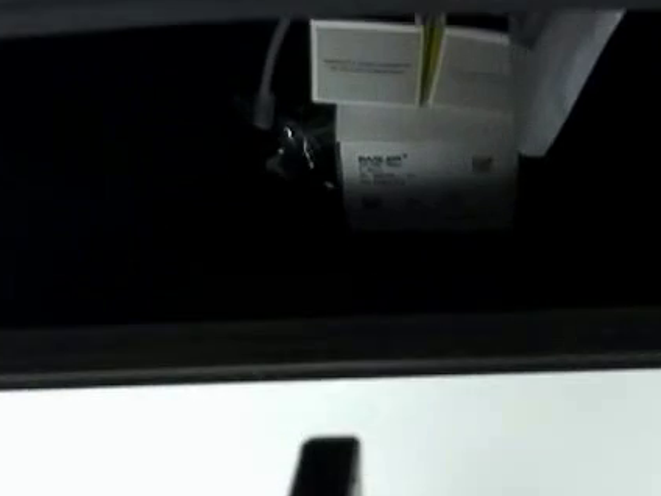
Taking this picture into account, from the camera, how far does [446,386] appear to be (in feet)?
0.947

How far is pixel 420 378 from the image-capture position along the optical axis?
291 mm

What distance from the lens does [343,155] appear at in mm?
584

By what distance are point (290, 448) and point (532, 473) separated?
0.197 feet

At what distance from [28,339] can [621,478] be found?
0.526 feet

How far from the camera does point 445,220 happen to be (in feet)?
1.992

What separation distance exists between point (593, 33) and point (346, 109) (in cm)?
16.2

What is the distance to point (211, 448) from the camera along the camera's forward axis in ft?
0.937

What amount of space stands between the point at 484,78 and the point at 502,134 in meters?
0.033

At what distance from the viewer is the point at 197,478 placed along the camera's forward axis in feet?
0.920

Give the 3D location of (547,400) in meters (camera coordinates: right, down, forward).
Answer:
(0.055, 0.038, 0.281)

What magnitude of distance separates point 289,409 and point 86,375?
0.055m

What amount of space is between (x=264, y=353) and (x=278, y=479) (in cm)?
3.8

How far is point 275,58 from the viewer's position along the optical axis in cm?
64.7

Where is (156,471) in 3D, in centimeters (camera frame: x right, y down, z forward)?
(-4.2, 5.5, 28.4)

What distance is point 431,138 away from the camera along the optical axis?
573 mm

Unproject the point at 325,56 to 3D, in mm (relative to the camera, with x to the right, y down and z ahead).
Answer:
(-1, -89, 555)

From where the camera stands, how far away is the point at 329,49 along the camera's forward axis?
55.2 centimetres
